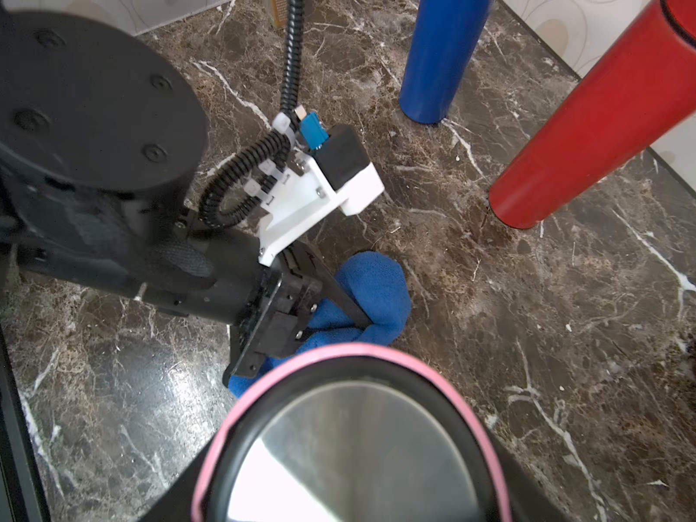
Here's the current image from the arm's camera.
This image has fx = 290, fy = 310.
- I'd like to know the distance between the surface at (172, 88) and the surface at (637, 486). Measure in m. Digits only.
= 0.428
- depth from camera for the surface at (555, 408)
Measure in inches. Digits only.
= 10.7
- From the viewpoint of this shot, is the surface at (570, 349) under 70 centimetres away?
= yep
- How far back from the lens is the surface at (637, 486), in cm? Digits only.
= 25.5
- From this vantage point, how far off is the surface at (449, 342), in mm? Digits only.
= 286
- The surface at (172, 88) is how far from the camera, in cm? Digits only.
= 10.5
